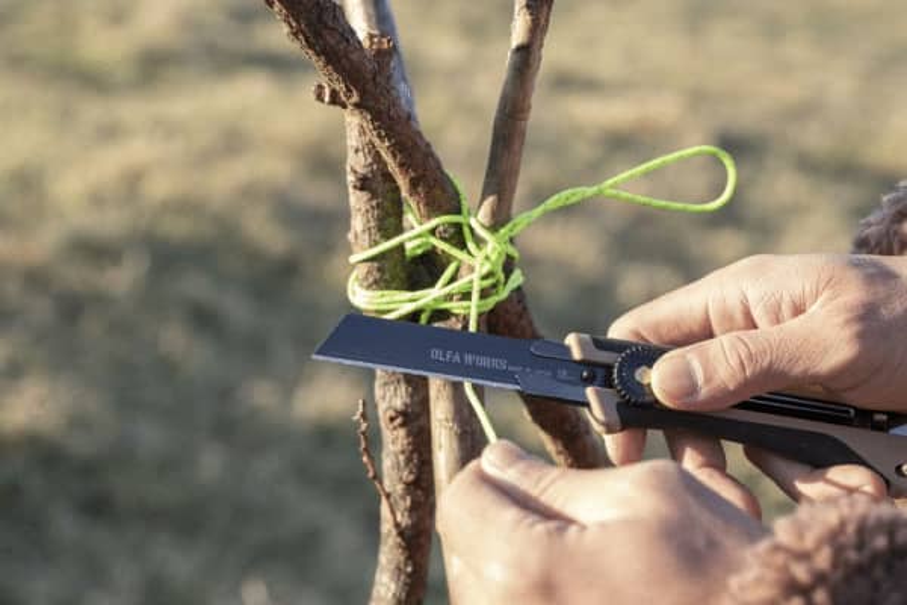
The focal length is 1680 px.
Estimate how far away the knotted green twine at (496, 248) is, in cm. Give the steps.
Edge pixels: (345, 283), (732, 197)
Physical size ≈ 13.1 cm
Size in pixels = √((732 − 345)² + (283 − 197)²) = 396 px
Distance = focal length × physical size ÷ size in pixels = 1680 × 13.1 ÷ 396 = 55.6 cm
